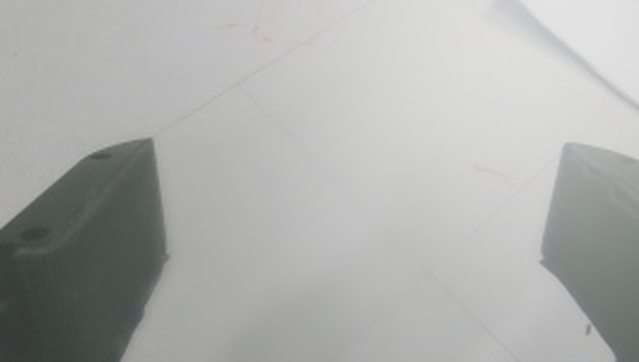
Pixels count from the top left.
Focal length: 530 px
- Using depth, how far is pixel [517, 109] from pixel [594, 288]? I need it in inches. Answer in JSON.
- {"estimate_in": 4.1}
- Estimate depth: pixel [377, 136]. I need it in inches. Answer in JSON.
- {"estimate_in": 6.9}
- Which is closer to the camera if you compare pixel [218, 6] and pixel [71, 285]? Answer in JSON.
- {"estimate": "pixel [71, 285]"}
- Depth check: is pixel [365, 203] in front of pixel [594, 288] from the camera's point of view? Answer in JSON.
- {"estimate": false}
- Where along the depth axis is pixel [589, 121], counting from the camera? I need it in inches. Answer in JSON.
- {"estimate_in": 7.1}
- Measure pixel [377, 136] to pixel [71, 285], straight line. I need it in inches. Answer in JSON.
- {"estimate_in": 4.8}
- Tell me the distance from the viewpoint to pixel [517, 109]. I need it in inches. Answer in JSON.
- {"estimate_in": 7.2}
